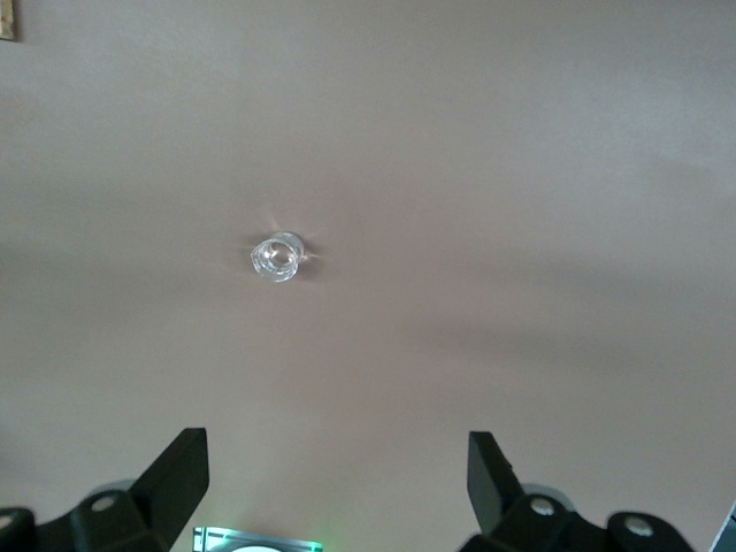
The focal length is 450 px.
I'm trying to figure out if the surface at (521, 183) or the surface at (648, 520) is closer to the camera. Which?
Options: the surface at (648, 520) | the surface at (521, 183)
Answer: the surface at (648, 520)
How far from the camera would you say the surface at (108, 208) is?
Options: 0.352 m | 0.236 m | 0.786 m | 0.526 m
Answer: 0.526 m
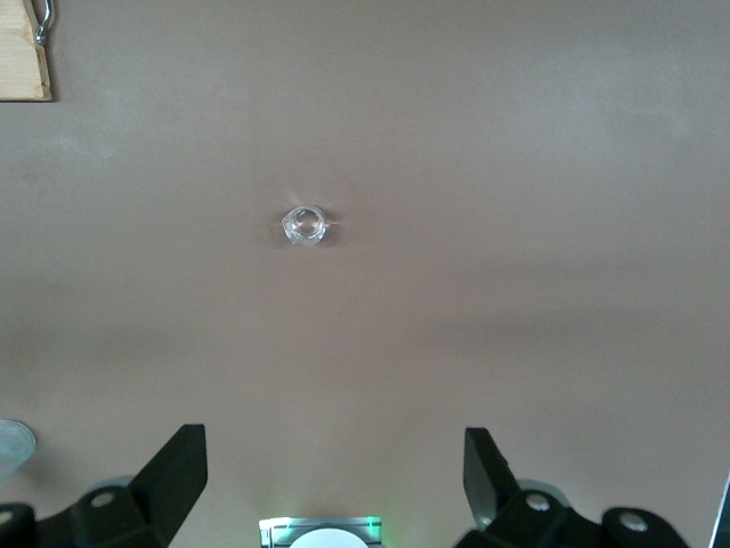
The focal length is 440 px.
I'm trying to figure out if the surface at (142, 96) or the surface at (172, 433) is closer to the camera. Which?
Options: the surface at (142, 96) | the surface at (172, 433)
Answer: the surface at (142, 96)
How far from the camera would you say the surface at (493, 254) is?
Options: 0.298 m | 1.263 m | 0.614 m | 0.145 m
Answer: 0.614 m
